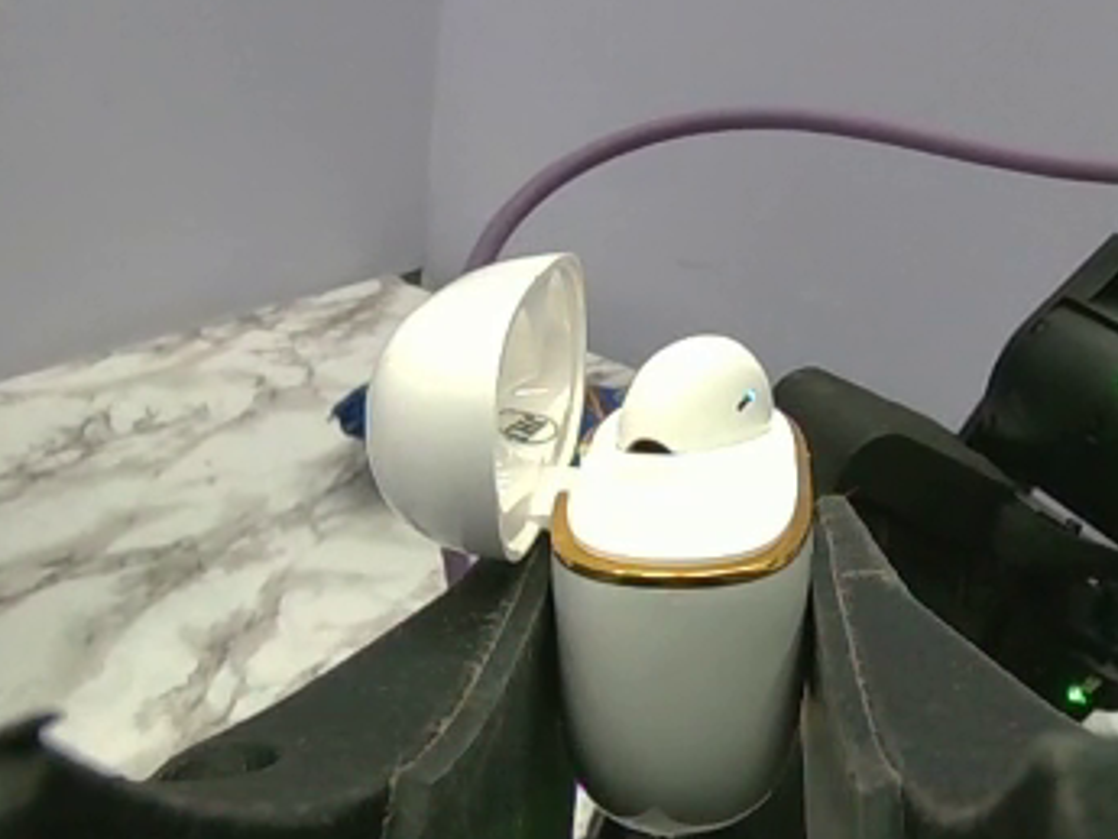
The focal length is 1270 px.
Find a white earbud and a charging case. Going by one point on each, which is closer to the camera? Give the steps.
White earbud: at (701, 390), depth: about 12.9 cm
Charging case: at (682, 552), depth: about 10.7 cm
Comparison: 10.7 < 12.9
Closer: charging case
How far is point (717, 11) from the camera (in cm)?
89.2
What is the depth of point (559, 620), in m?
0.112
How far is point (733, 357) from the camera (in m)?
0.133
